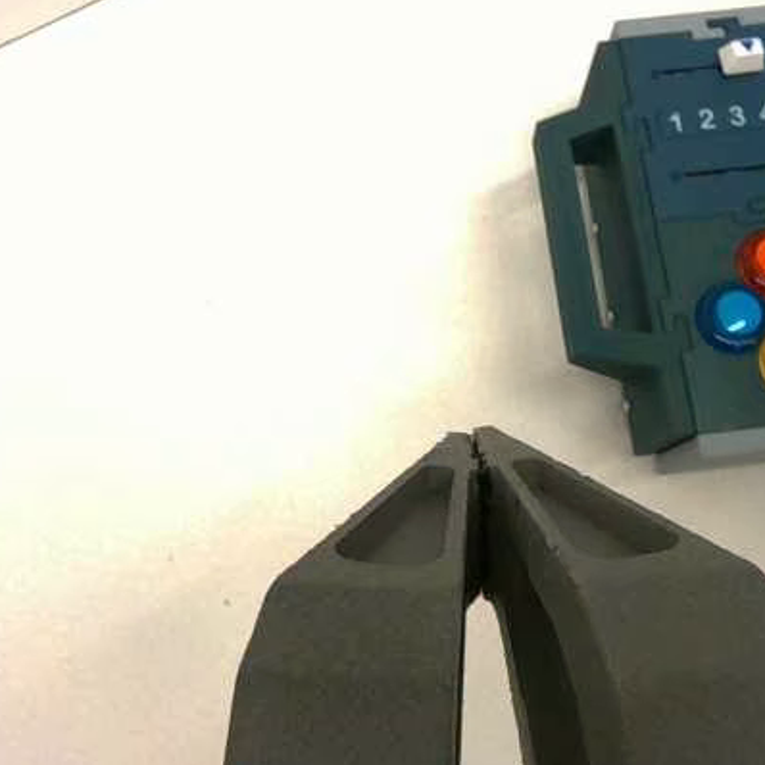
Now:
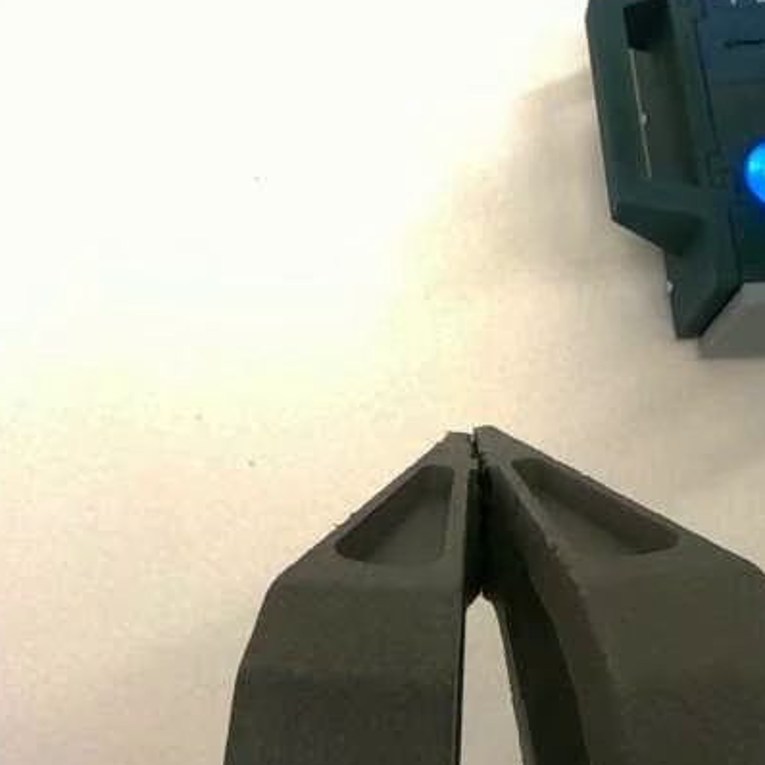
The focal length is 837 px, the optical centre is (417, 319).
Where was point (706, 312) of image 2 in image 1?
[663, 444]
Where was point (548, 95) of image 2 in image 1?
[498, 198]
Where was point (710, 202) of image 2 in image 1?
[663, 350]
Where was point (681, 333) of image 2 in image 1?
[639, 452]
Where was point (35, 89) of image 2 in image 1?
out of view
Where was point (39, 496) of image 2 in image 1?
[13, 654]
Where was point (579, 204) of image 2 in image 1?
[534, 313]
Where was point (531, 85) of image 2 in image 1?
[481, 191]
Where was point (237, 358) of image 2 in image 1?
[203, 497]
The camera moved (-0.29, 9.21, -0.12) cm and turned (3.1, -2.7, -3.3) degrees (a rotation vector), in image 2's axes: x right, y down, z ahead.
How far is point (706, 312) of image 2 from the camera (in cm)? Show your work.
Same point in image 1: (663, 444)
Lens distortion: small
Corrected for the turn = (663, 444) rotated by (-3.1, 2.7, 3.3) degrees = (700, 508)
Shift in y = 508 - 312 = 196 px
Pixels from centre = 508 - 319 = 189 px
Depth = (focal length * move down - pixels from centre * move ahead) / shift = (837 * 9.21 - 189 * (-0.12)) / 196 = (7708.77 - (-22.68)) / 196 = 7731.45 / 196 = 39.4 cm
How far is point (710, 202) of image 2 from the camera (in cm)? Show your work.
Same point in image 1: (663, 350)
Lens distortion: small
Corrected for the turn = (663, 350) rotated by (-3.1, 2.7, 3.3) degrees = (704, 412)
Shift in y = 412 - 202 = 210 px
Pixels from centre = 412 - 319 = 93 px
Depth = (focal length * move down - pixels from centre * move ahead) / shift = (837 * 9.21 - 93 * (-0.12)) / 210 = (7708.77 - (-11.16)) / 210 = 7719.93 / 210 = 36.8 cm
